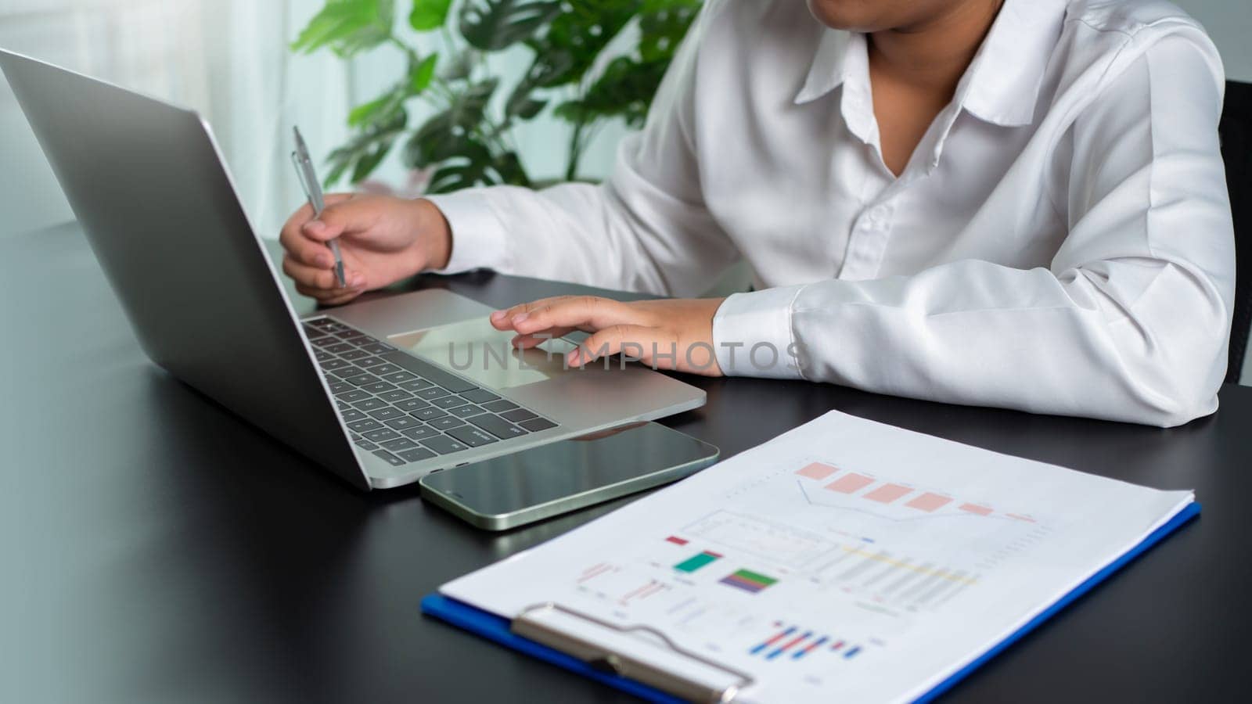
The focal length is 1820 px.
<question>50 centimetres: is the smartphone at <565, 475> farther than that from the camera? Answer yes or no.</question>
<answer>Yes</answer>
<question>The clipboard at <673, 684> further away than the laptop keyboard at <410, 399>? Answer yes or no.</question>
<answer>No</answer>
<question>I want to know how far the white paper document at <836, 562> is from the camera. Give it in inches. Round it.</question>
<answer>The depth is 31 inches.</answer>
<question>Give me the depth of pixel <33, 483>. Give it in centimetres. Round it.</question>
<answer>I'd estimate 93 centimetres.</answer>
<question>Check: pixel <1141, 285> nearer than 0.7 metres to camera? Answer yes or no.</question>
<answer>No</answer>
